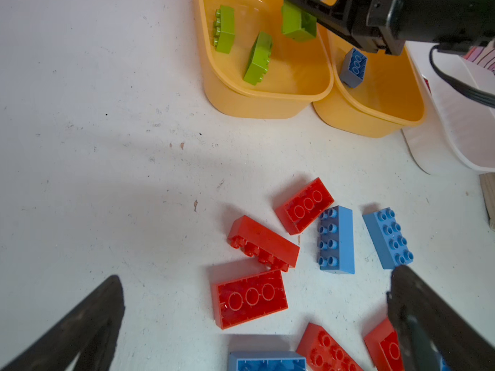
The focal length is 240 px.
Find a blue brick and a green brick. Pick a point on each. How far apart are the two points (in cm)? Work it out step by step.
Blue brick: at (383, 226), depth ≈ 29.9 cm
Green brick: at (224, 22), depth ≈ 31.2 cm
Offset across the image ≈ 31.4 cm
Depth offset = 31.2 - 29.9 = 1.3 cm
Total distance = sqrt(offset across the image^2 + depth offset^2) = sqrt(31.4^2 + 1.3^2) = 31.4 cm
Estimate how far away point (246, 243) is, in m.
0.225
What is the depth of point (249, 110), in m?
0.281
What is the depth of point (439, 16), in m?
0.159
